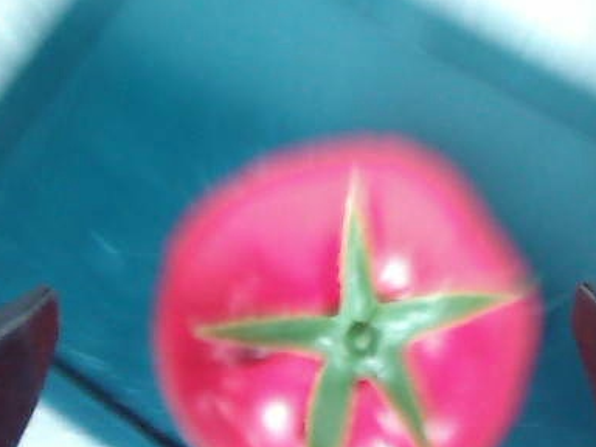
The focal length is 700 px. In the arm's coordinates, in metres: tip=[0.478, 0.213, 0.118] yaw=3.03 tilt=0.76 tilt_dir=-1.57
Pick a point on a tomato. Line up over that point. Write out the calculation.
Tomato: pixel (349, 315)
Where the gripper would land: (323, 311)
Offset right in the picture: about 0.005 m
Offset up in the picture: about 0.000 m
Picture right, in the arm's axes = (cos(yaw), sin(yaw)) = (cos(3.03), sin(3.03)) = (-0.994, 0.111)
Picture up, in the arm's axes = (-sin(yaw), cos(yaw)) = (-0.111, -0.994)
Move = offset right * picture right + offset up * picture up = 0.005 * (-0.994, 0.111) + 0.000 * (-0.111, -0.994) = (-0.005, 0.001) m
Goal = tip + move = (0.478, 0.213) + (-0.005, 0.001) = (0.473, 0.214) m
Length of the move = sqrt((-0.005)^2 + 0.001^2) = 0.005 m
Lined up to begin with (within 0.02 m)? 0.005 < 0.02, so yes
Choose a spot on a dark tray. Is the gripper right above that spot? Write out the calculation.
Dark tray: pixel (221, 41)
Where the gripper would land: (323, 311)
Offset right in the picture: about -0.037 m
Offset up in the picture: about 0.091 m
Picture right, in the arm's axes = (cos(yaw), sin(yaw)) = (cos(3.03), sin(3.03)) = (-0.994, 0.111)
Picture up, in the arm's axes = (-sin(yaw), cos(yaw)) = (-0.111, -0.994)
Move = offset right * picture right + offset up * picture up = -0.037 * (-0.994, 0.111) + 0.091 * (-0.111, -0.994) = (0.027, -0.095) m
Goal = tip + move = (0.478, 0.213) + (0.027, -0.095) = (0.505, 0.118) m
Length of the move = sqrt(0.027^2 + (-0.095)^2) = 0.099 m
Lined up (within 0.02 m)? 0.099 >= 0.02, so no
